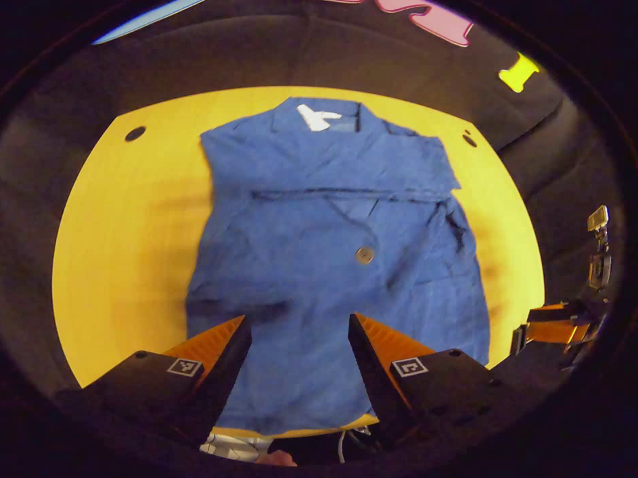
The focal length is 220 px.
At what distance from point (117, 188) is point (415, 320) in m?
0.533

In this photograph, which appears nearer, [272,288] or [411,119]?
[272,288]

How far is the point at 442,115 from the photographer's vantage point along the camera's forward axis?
458mm

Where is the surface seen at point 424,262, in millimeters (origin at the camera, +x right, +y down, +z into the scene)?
(154, 38, 286)

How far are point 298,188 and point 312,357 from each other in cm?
24.3

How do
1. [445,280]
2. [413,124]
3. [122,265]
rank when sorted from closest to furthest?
[122,265]
[445,280]
[413,124]

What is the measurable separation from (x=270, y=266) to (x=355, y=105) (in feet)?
1.239

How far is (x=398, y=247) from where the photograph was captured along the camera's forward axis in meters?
0.288

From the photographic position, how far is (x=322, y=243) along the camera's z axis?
0.866 feet

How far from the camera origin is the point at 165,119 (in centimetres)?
29.7

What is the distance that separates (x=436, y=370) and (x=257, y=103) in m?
0.485

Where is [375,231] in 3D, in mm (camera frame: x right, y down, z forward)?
(77, -12, 288)

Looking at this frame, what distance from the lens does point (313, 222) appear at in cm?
27.2

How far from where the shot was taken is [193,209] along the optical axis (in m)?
0.259

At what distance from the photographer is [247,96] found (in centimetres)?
33.7

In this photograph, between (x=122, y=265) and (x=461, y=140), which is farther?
(x=461, y=140)

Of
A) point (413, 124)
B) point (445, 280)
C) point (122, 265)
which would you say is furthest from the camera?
point (413, 124)

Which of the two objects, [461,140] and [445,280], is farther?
[461,140]

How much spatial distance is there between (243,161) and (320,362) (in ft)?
1.075

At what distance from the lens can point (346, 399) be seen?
0.679ft

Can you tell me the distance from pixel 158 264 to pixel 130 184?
0.180 meters

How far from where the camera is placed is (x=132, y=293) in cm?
20.3

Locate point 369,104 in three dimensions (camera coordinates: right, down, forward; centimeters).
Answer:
(12.2, -34.1, 38.9)
